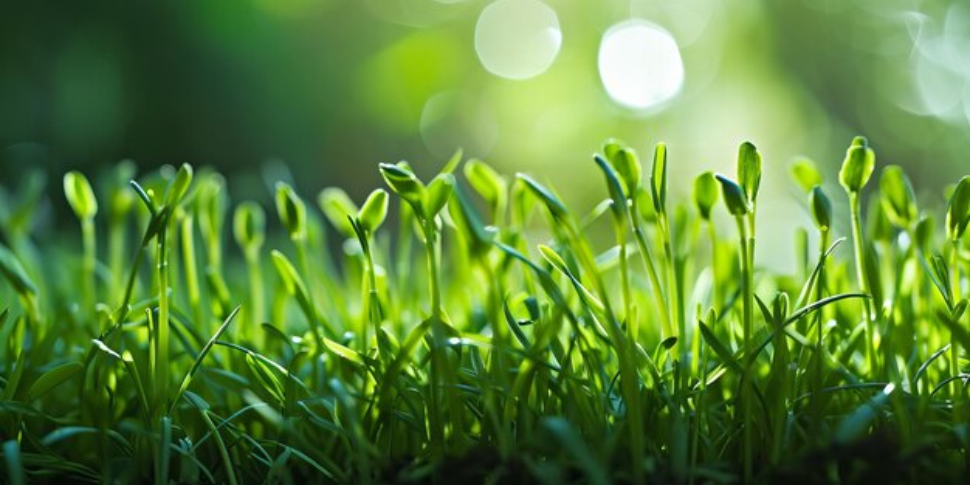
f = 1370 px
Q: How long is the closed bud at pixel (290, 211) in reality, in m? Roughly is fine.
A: It measures roughly 0.01 m.
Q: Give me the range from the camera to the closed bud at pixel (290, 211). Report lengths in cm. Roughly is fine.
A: Approximately 25 cm.
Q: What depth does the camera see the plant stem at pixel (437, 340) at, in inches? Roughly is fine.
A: The depth is 8 in.
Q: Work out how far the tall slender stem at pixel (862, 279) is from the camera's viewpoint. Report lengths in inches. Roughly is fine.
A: Approximately 10 in.
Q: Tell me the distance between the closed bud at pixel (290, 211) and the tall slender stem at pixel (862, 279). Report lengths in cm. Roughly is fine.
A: They're about 10 cm apart.
